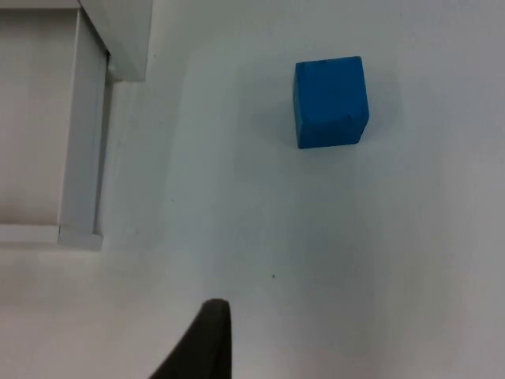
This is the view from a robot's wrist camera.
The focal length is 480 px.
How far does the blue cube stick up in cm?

5.0 cm.

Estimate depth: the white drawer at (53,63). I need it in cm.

42.3 cm.

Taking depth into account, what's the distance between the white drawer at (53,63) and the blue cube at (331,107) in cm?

24.8 cm.

